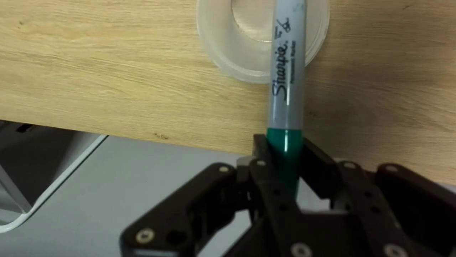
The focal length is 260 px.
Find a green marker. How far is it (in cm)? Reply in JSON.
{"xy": [284, 135], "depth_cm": 14.8}
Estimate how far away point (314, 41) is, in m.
0.228
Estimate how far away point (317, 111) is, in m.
0.349
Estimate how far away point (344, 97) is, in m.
0.331
